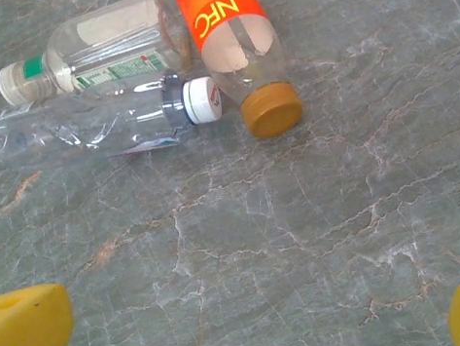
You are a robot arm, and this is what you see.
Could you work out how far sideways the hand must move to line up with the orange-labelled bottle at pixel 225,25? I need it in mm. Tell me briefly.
Looks like 24 millimeters to the left.
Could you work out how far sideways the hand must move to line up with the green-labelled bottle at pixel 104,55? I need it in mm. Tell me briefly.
Looks like 120 millimeters to the left.
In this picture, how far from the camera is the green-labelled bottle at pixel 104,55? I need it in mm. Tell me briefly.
Somewhere near 293 millimeters.
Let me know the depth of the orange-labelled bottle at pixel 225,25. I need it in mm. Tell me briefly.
Close to 261 millimeters.
